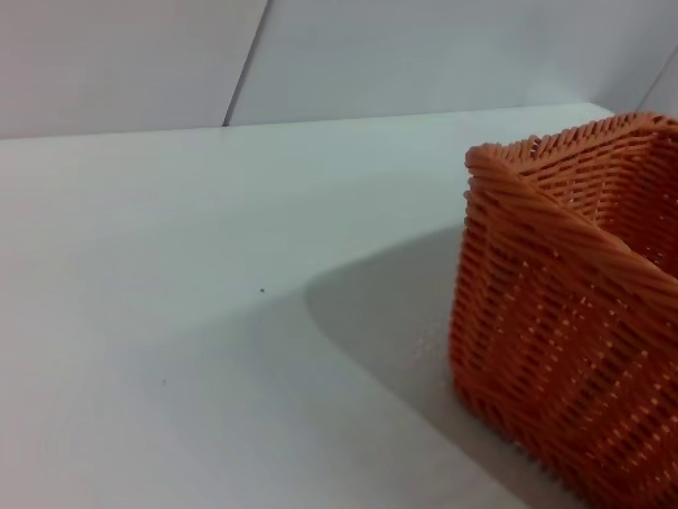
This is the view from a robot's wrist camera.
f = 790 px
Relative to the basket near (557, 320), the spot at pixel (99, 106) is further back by 108 millimeters.
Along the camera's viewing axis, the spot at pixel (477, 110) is 702 millimeters out.
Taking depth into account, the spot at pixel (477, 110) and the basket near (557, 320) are 446 millimeters apart.
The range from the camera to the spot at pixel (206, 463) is 266 millimeters.
